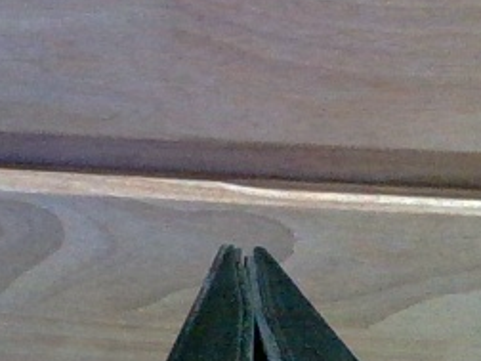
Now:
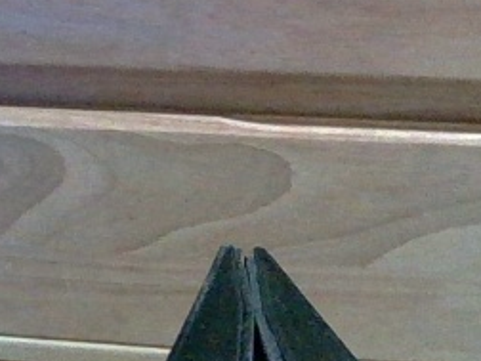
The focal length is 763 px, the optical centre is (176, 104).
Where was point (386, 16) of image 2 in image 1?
[392, 91]
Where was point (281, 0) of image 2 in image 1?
[284, 75]
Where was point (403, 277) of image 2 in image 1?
[407, 339]
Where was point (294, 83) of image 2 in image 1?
[297, 151]
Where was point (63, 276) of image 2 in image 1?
[63, 332]
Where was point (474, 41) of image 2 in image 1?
out of view
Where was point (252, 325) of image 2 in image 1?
on the gripper
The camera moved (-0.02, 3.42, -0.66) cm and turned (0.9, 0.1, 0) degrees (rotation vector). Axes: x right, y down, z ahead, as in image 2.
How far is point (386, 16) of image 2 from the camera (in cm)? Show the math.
In image 1: (392, 91)
Lens distortion: small
Without the rotation = (392, 91) rotated by (-0.9, -0.1, 0) degrees = (391, 103)
Parallax in y = 103 − 16 = 87 px
Pixels from centre = 103 − 104 = -1 px
Depth = (focal length × move down − pixels from centre × move ahead) ÷ parallax = (763 × 3.42 − (-1) × (-0.66)) ÷ 87 = (2609.46 − 0.66) ÷ 87 = 2608.8 ÷ 87 = 30.0 cm
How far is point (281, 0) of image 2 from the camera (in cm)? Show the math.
In image 1: (284, 75)
Lens distortion: small
Without the rotation = (284, 75) rotated by (-0.9, -0.1, 0) degrees = (283, 87)
Parallax in y = 87 − 0 = 87 px
Pixels from centre = 87 − 104 = -17 px
Depth = (focal length × move down − pixels from centre × move ahead) ÷ parallax = (763 × 3.42 − (-17) × (-0.66)) ÷ 87 = (2609.46 − 11.22) ÷ 87 = 2598.24 ÷ 87 = 29.9 cm
